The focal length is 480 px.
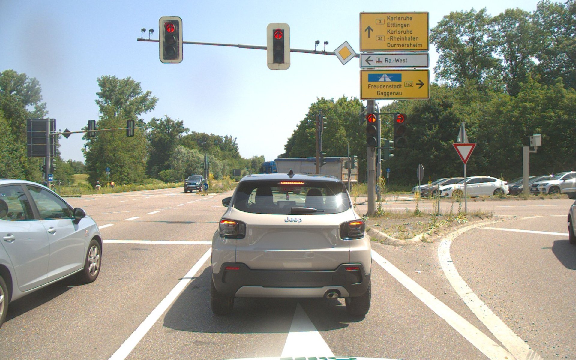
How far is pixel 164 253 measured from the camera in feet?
31.4

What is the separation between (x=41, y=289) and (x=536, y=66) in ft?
221

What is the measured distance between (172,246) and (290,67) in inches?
325

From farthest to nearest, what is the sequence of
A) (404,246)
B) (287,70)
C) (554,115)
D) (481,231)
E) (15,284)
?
(554,115)
(287,70)
(481,231)
(404,246)
(15,284)

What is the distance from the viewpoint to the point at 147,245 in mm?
10589

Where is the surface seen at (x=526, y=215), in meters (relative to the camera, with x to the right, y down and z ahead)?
(8.95, 1.39, 18.50)

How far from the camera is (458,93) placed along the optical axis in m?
63.8

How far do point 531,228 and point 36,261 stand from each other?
1352cm

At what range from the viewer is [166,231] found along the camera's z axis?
13332 mm

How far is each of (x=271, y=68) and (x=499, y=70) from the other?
66.3m

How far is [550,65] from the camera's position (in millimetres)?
68870

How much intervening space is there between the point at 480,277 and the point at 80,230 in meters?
5.90

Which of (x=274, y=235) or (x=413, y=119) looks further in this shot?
(x=413, y=119)

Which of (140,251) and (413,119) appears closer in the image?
(140,251)

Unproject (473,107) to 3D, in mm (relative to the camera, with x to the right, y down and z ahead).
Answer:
(20924, -7654, 56091)

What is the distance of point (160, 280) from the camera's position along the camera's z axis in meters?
7.13

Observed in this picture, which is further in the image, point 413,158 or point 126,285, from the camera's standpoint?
point 413,158

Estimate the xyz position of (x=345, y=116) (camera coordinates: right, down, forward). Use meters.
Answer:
(7.69, -8.39, 70.21)

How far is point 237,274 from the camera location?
4.89 meters

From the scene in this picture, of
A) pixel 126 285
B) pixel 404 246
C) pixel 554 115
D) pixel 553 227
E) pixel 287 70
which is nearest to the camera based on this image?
pixel 126 285

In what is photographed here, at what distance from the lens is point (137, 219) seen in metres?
17.0

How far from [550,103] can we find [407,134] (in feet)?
51.6

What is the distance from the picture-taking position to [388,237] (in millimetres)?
11723
